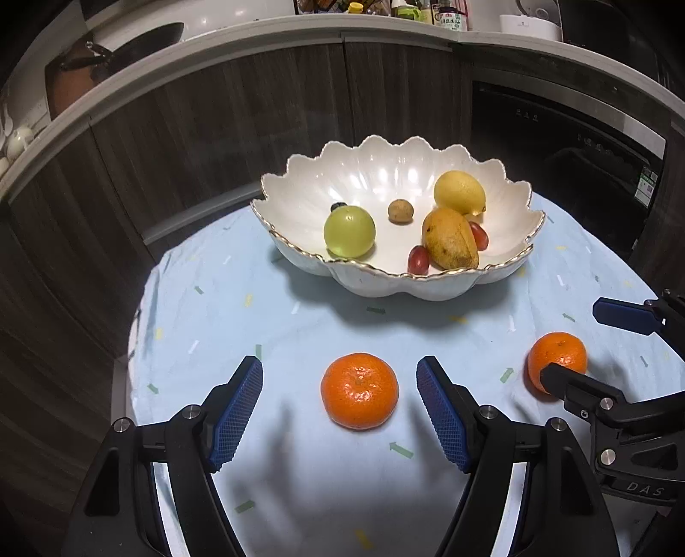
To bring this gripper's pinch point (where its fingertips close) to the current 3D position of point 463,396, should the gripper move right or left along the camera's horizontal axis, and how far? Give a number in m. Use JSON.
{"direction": "right", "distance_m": 0.045}

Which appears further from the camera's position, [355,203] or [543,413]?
[355,203]

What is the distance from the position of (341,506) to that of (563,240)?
35.8 cm

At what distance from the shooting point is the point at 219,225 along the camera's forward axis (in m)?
0.333

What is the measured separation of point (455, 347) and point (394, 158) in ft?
0.897

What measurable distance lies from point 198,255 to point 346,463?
0.278m

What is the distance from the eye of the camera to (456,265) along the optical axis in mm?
205

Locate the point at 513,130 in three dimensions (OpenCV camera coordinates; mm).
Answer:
(476, -442, 499)

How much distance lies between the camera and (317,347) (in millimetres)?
189

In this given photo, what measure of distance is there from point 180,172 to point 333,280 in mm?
482

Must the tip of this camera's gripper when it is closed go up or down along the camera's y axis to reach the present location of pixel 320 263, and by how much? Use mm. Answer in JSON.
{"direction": "up", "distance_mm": 53}

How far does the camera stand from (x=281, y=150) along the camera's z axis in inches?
21.10

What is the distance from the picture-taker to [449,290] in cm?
15.8

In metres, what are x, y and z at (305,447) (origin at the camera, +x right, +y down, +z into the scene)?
(-0.020, 0.094, 0.138)

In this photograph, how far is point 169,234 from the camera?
53.4 centimetres

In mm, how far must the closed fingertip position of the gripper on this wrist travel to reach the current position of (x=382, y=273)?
55

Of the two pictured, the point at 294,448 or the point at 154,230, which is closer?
the point at 294,448

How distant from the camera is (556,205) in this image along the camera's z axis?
0.896ft

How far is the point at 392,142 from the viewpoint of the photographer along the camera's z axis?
2.073 feet

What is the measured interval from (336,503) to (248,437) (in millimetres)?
70

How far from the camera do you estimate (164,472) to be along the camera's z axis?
0.387ft

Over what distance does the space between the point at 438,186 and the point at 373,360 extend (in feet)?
0.704

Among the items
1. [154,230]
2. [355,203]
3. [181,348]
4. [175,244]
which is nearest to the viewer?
[181,348]

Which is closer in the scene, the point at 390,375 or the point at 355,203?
the point at 390,375

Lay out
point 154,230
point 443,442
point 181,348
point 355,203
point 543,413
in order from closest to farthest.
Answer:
point 443,442 → point 543,413 → point 181,348 → point 355,203 → point 154,230

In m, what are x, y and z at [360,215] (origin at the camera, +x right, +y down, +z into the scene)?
(0.019, -0.068, 0.225)

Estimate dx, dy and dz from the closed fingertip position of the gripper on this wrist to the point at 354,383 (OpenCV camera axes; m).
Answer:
(0.008, 0.014, 0.003)
